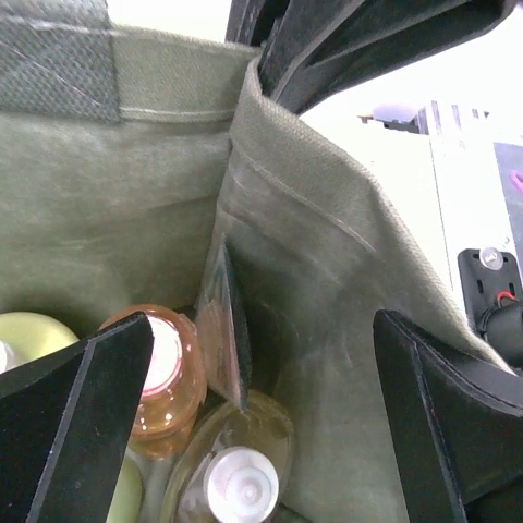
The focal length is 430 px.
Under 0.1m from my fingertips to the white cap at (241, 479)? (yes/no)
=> yes
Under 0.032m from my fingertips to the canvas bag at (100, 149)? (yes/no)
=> no
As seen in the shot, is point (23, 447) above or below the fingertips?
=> below
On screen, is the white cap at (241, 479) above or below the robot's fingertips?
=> below
